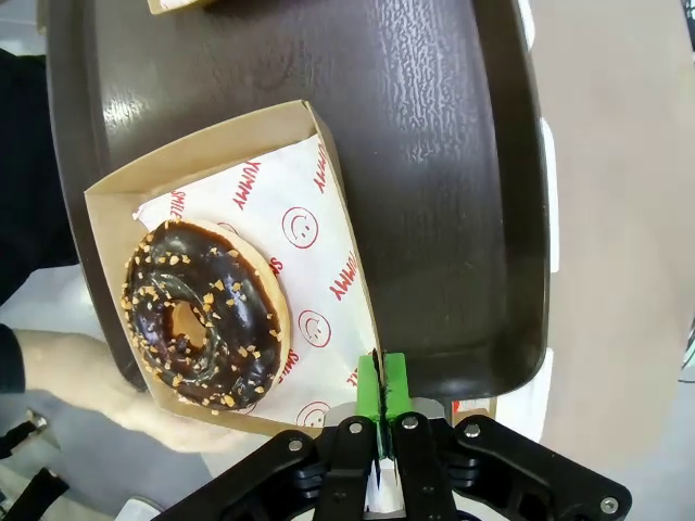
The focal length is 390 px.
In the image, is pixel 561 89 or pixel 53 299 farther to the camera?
pixel 53 299

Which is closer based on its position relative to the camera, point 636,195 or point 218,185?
point 218,185

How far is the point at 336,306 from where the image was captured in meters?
0.167

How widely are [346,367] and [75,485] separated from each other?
3997 millimetres

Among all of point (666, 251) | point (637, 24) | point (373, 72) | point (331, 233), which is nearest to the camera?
point (331, 233)

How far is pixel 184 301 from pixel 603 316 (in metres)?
0.471

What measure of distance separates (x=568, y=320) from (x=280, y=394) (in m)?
0.387

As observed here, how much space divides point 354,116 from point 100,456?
3113 mm

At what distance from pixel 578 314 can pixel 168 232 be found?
1.483 ft

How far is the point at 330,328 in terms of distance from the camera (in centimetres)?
17.2

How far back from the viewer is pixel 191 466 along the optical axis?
204.7 cm

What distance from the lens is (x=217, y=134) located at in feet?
0.517

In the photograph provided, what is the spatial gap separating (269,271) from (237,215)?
32mm

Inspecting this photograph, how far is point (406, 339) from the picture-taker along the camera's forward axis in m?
0.239

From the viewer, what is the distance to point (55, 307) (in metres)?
1.790

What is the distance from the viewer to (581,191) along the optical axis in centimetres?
37.7

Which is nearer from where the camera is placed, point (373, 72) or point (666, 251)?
point (373, 72)

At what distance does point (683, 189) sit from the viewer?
1.143 ft

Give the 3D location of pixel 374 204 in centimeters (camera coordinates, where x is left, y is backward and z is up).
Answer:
(-1.6, -22.5, 3.5)

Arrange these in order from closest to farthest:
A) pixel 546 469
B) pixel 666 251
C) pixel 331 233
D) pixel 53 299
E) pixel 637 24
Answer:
pixel 546 469 → pixel 331 233 → pixel 637 24 → pixel 666 251 → pixel 53 299

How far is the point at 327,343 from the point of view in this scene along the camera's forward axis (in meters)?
0.174

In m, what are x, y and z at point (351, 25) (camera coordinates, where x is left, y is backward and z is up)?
(-0.003, -0.201, 0.141)

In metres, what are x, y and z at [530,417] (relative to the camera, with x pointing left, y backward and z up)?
(-0.246, -0.460, -0.202)
